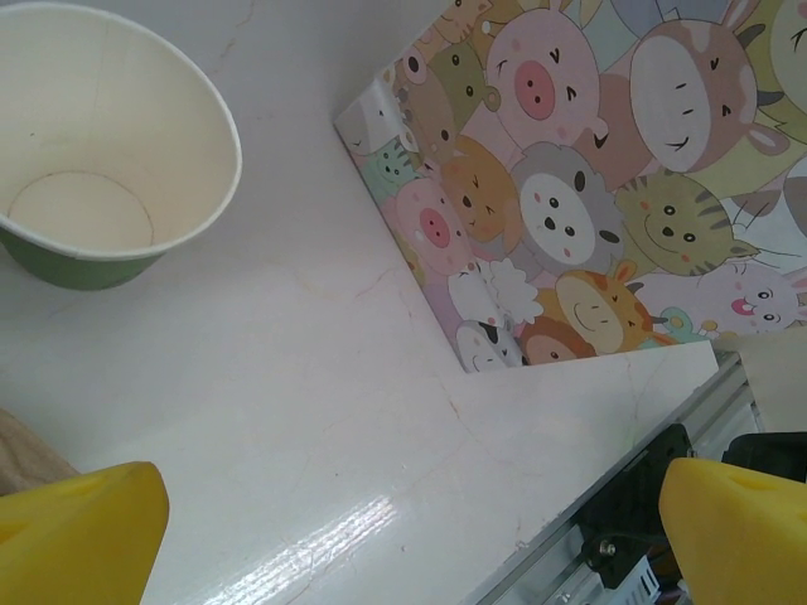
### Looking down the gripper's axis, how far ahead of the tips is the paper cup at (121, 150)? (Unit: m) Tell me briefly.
Looking down the gripper's axis, the fingertips are behind the paper cup at (121, 150) by 0.171m.

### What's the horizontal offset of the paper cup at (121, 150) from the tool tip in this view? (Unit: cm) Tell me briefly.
Measured left/right from the fingertips, the paper cup at (121, 150) sits 13.7cm left.

